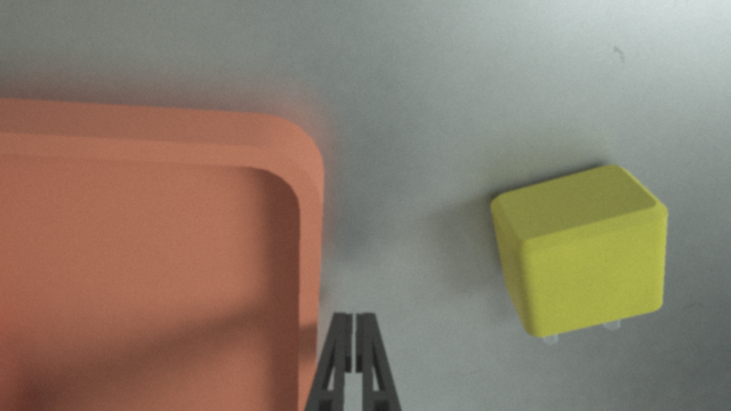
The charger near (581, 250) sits 4.5 inches from the camera.
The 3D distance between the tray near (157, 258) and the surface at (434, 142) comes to 3.4 inches.
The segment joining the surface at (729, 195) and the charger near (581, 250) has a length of 2.4 inches.
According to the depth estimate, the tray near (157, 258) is 5.5 inches from the camera.
